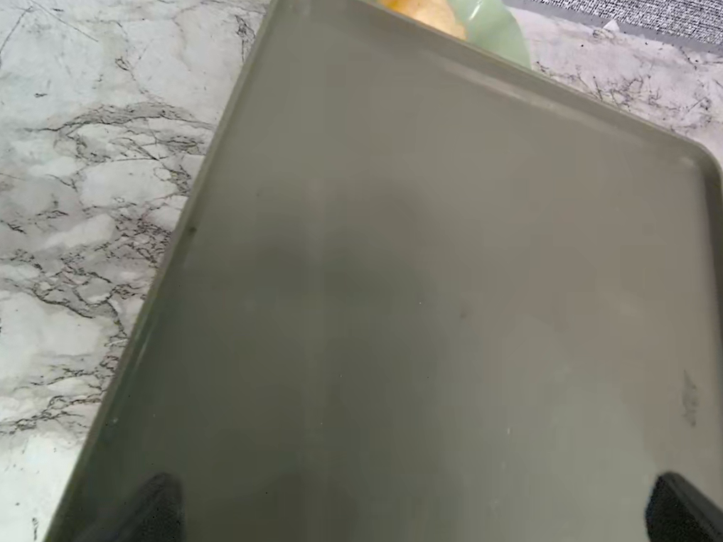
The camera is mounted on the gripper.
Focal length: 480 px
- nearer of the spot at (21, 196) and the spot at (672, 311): the spot at (672, 311)
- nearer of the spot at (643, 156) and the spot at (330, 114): the spot at (330, 114)
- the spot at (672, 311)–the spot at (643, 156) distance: 6.2 cm
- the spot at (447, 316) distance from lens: 15.1 cm
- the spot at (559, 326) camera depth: 15.9 cm
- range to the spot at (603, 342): 16.1 cm
